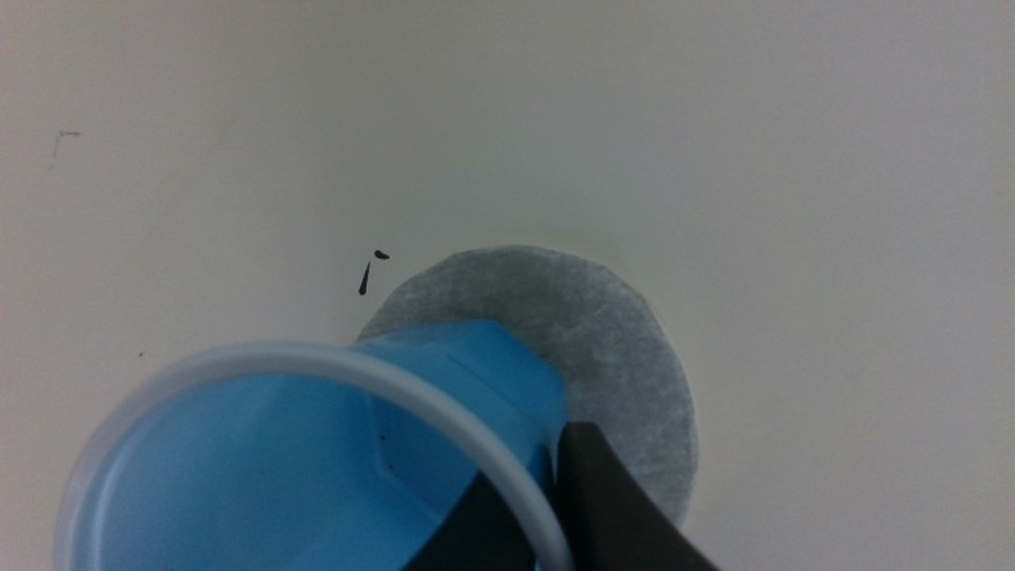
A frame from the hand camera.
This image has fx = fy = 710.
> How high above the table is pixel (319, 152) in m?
0.000
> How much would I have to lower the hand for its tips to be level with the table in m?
0.046
